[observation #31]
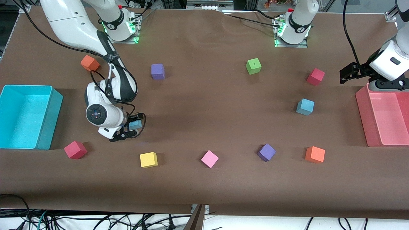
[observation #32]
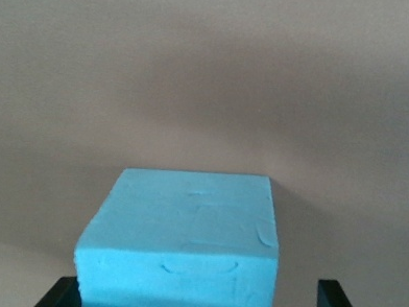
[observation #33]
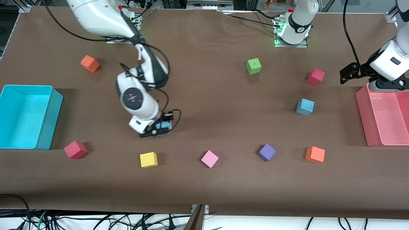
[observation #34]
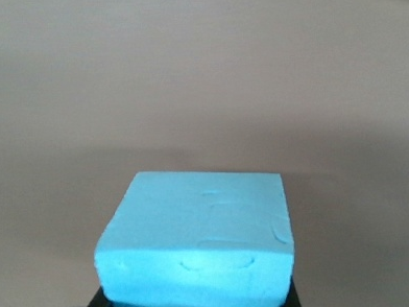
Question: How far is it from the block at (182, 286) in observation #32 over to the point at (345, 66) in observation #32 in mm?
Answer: ~98mm

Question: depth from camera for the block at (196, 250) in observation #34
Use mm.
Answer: ~119mm

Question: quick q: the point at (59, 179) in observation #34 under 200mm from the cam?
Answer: No

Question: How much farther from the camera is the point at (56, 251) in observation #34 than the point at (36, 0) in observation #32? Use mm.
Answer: 123mm

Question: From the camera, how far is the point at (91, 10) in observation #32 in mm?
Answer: ~152mm

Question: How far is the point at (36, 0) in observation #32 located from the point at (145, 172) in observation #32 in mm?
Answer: ~78mm

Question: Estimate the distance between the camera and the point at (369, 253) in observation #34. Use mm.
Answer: ~245mm

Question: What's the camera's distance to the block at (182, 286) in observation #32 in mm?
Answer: ~122mm

